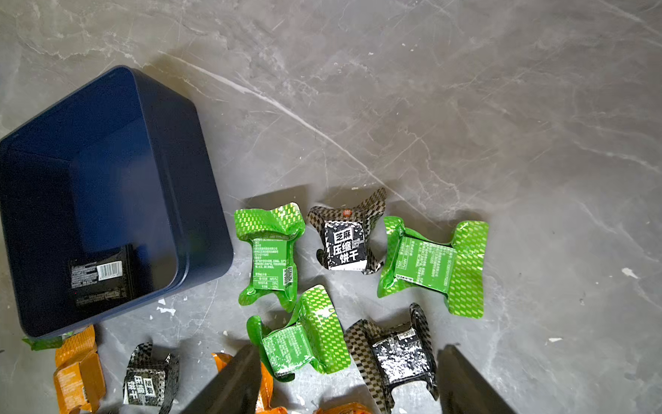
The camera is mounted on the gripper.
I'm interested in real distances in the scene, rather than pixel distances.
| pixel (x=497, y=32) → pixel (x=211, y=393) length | 28.5 cm |
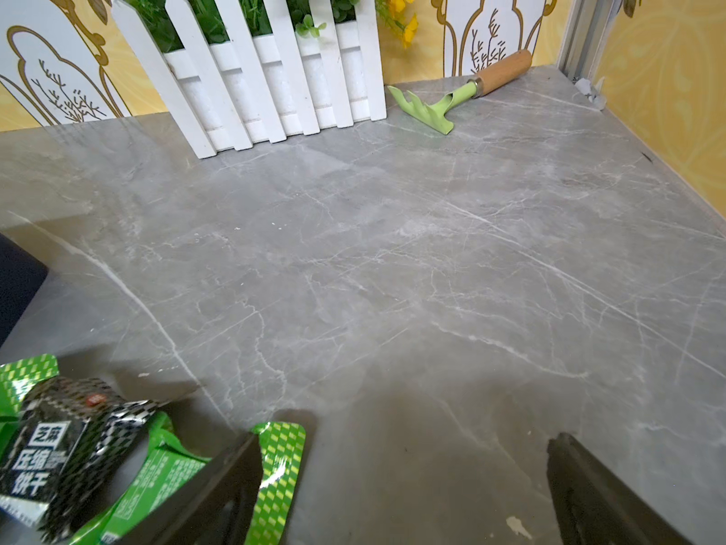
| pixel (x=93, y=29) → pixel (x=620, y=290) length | 59.4 cm |
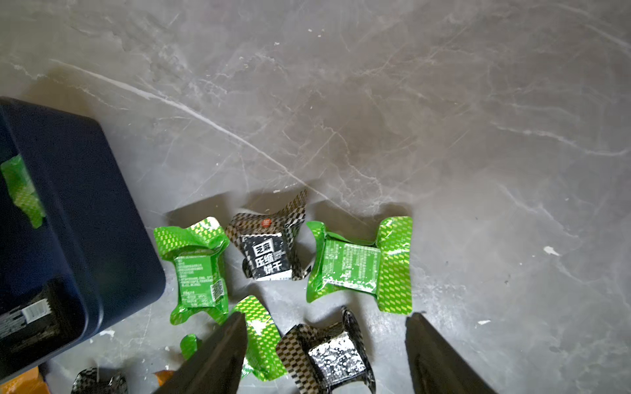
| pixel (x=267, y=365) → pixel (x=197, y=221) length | 13.7 cm |
